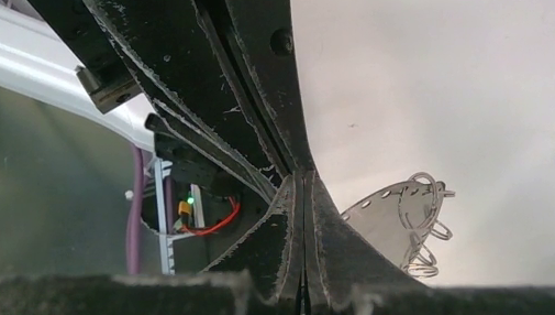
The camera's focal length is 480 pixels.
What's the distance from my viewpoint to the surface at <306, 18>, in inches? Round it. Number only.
22
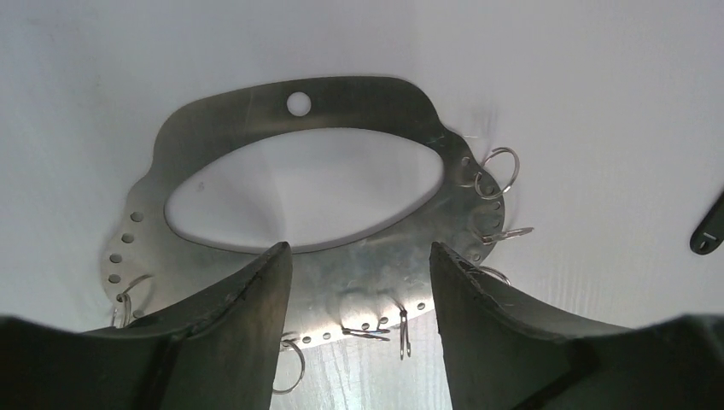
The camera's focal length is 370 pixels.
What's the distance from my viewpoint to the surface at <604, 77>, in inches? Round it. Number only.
6
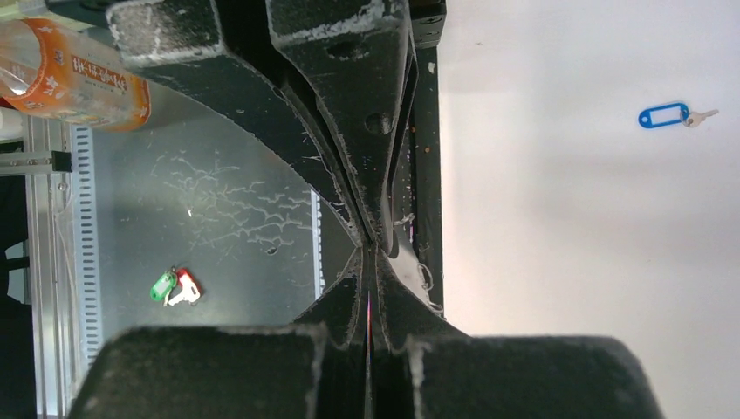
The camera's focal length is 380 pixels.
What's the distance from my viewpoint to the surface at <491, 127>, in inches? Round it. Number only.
18
